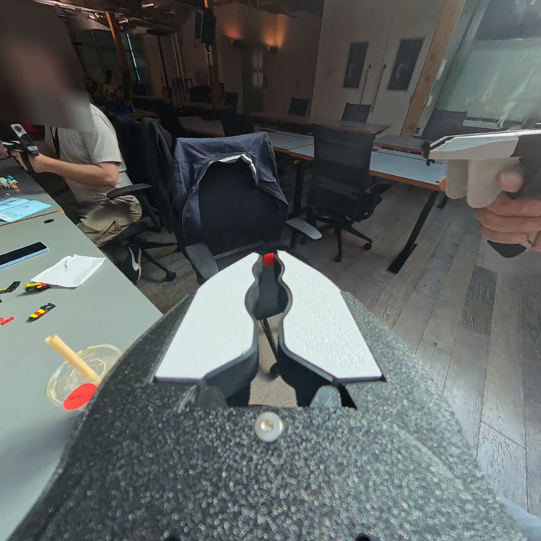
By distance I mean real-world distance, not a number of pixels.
Q1. How much is the distance from pixel column 180, row 319 to pixel column 106, row 153? Round it.
A1. About 1.5m.

Q2. Is pixel column 180, row 319 farther from the camera than pixel column 538, row 68? Reply YES or NO.
A2. NO

Q3. So how far away from us is pixel column 439, row 103 in this picture? Round it.
A3. Pixel column 439, row 103 sits about 4.2m away.

